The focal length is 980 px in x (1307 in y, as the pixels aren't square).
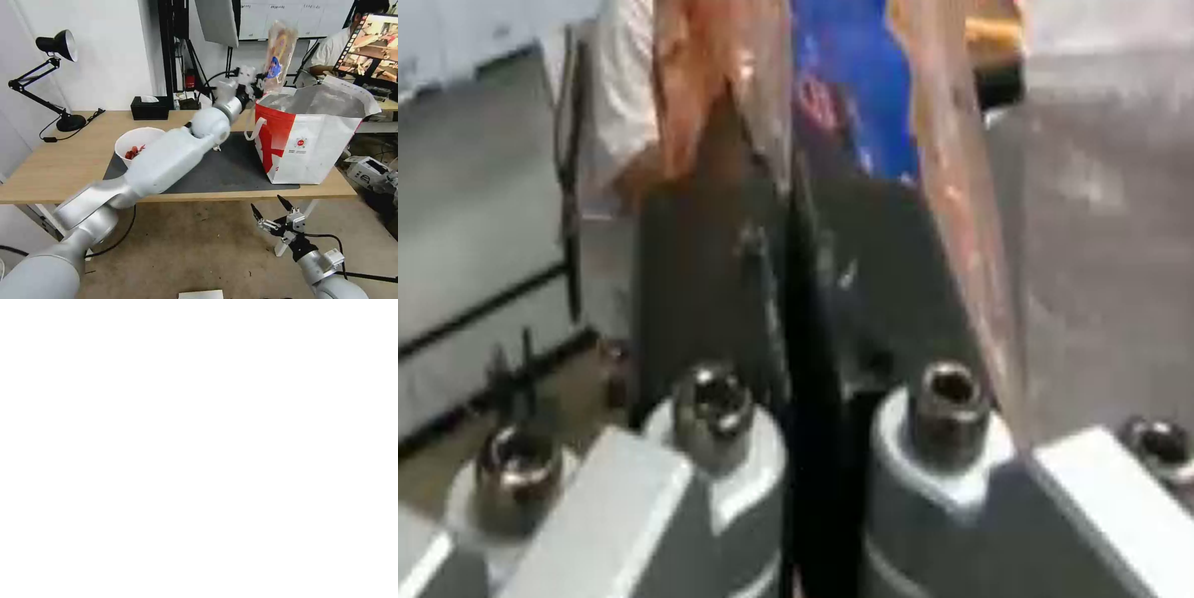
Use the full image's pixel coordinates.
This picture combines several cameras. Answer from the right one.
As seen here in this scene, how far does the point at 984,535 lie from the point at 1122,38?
0.885 ft

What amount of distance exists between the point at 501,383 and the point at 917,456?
9.984 ft

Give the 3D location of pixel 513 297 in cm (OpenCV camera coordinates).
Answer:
(-90.2, -0.1, 305.6)

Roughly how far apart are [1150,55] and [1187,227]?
4.4cm

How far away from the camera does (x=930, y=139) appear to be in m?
0.161

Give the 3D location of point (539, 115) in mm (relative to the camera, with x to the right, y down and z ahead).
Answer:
(-842, -450, 3118)

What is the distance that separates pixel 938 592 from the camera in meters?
0.096

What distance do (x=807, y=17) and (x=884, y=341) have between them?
0.051 meters

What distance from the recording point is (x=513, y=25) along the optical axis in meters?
2.883

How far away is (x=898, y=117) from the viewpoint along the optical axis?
0.153 m

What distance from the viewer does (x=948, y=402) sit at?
95 mm

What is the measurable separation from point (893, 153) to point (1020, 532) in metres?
0.071

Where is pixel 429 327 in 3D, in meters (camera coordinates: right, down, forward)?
(-1.124, 0.070, 2.912)

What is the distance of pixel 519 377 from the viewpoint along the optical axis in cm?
304.3

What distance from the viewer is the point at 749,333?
106 mm

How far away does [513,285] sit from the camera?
3.124 metres

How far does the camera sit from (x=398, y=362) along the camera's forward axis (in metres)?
2.808
